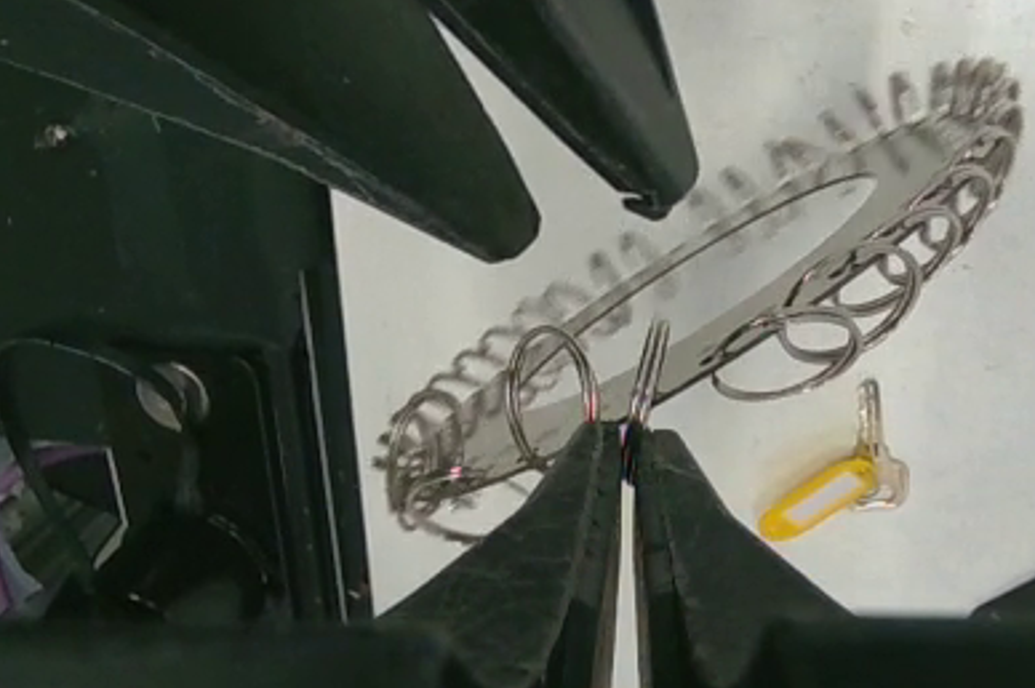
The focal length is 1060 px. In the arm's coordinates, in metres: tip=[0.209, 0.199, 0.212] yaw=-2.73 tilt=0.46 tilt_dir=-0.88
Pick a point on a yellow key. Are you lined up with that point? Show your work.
Yellow key: pixel (841, 484)
Going straight down, the gripper lands at: (728, 106)
Error right in the picture: about 0.046 m
Error up in the picture: about -0.131 m
Picture right, in the arm's axes = (cos(yaw), sin(yaw)) = (cos(-2.73), sin(-2.73)) = (-0.916, -0.400)
Picture up, in the arm's axes = (-sin(yaw), cos(yaw)) = (0.400, -0.916)
Move = error right * picture right + error up * picture up = 0.046 * (-0.916, -0.400) + (-0.131) * (0.400, -0.916) = (-0.095, 0.102) m
Target = tip + move = (0.209, 0.199) + (-0.095, 0.102) = (0.114, 0.301) m
Distance to move = sqrt((-0.095)^2 + 0.102^2) = 0.139 m
Lined up (within 0.02 m)? 0.139 >= 0.02, so no
